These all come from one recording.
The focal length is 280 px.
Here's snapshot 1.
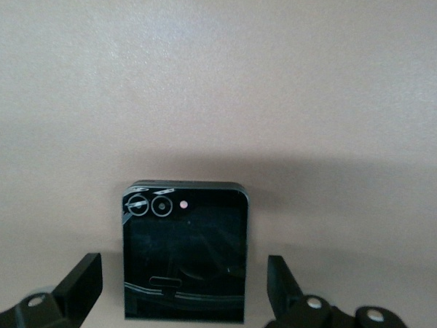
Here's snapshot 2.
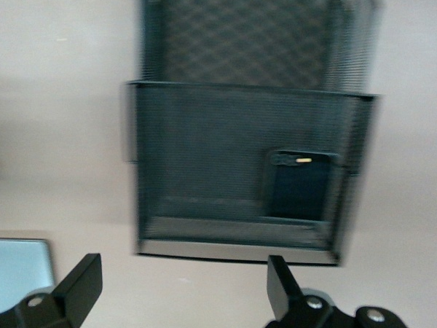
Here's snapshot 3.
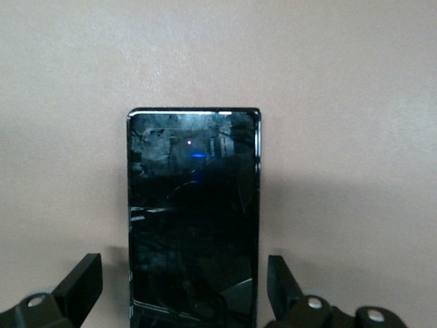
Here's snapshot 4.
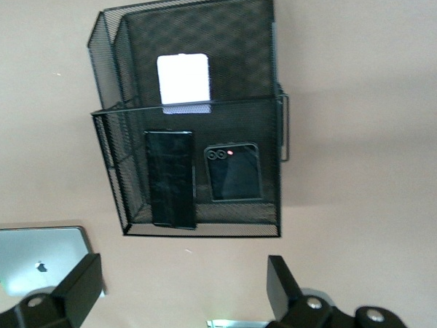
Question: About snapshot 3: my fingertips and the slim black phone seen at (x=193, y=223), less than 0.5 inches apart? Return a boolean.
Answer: False

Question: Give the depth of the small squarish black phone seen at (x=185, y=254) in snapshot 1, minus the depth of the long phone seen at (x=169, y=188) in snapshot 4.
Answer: -10.1 inches.

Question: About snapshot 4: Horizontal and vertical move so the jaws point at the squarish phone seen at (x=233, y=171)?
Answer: 2.0 inches to the right and 0.7 inches up.

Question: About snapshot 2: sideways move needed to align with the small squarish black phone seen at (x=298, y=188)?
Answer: 4.6 inches to the right.

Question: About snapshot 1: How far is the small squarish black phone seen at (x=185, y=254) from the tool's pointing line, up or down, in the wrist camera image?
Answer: 0.3 inches up.

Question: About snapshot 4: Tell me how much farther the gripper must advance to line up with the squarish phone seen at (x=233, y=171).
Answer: 8.9 inches.

